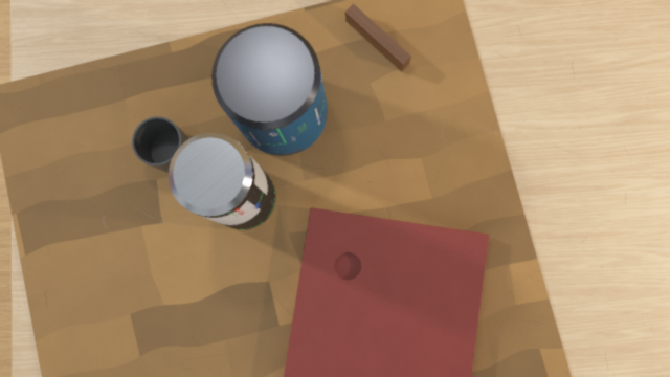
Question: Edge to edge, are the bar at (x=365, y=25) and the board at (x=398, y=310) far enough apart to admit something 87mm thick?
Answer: yep

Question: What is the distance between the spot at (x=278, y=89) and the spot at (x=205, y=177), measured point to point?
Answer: 79mm

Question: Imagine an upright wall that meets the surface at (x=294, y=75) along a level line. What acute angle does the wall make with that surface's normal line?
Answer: 0°

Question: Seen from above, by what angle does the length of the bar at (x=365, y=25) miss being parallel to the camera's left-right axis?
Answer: 44°

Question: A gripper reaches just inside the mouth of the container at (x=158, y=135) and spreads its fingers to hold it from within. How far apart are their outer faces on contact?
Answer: 35mm

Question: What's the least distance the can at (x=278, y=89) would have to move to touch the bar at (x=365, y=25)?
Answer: 55mm

